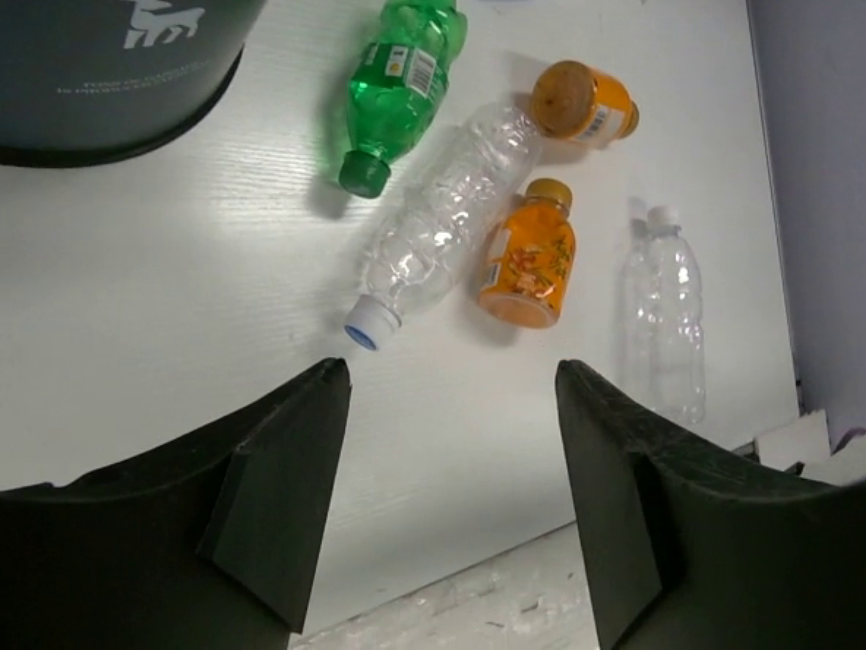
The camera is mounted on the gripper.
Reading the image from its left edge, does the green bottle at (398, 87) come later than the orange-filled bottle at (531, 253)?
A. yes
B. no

B. no

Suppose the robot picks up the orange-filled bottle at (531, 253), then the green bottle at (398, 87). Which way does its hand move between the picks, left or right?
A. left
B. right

A. left

